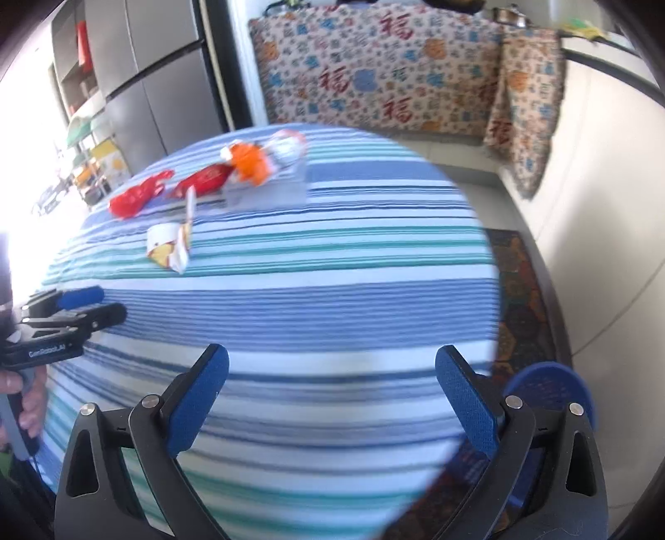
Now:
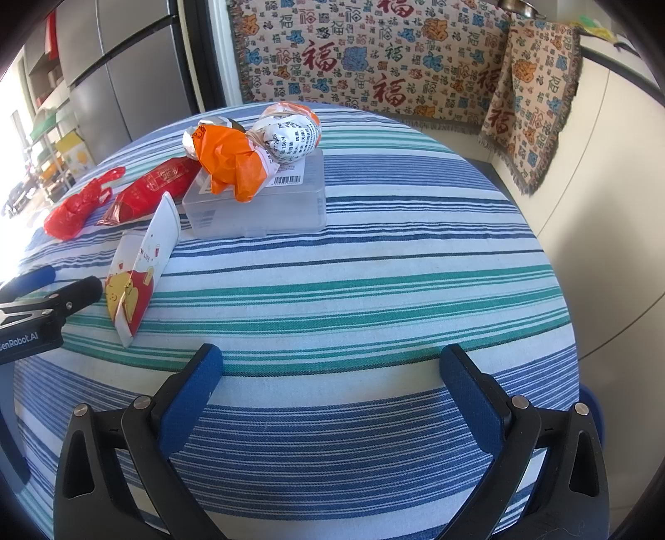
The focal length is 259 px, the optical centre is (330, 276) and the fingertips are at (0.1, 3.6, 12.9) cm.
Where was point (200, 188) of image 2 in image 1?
[234, 183]
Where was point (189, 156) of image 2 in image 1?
[225, 163]
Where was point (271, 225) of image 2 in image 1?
[276, 203]
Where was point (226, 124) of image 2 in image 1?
[251, 142]
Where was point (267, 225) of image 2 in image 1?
[273, 203]
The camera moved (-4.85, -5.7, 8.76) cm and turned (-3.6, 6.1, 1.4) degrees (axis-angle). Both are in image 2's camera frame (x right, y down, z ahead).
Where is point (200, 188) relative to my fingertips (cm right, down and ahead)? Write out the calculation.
Same point in image 1: (234, 183)
Lens distortion: too large to triangulate
Estimated depth ~ 14.1 cm
Right of the camera ~ -8.1 cm
Down from the camera ~ -5.5 cm
Offset = (right, down, depth) - fingertips = (-8.1, -5.5, 14.1) - (0.1, 3.6, 12.9) = (-8.2, -9.1, 1.2) cm
If I closed now, would that point be between the fingertips? no
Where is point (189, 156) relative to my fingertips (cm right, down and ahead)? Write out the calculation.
Same point in image 1: (225, 163)
Lens distortion: too large to triangulate
Estimated depth ~ 15.8 cm
Right of the camera ~ -10.6 cm
Down from the camera ~ -9.1 cm
Offset = (right, down, depth) - fingertips = (-10.6, -9.1, 15.8) - (0.1, 3.6, 12.9) = (-10.7, -12.7, 2.9) cm
If I closed now, would that point be between the fingertips? no
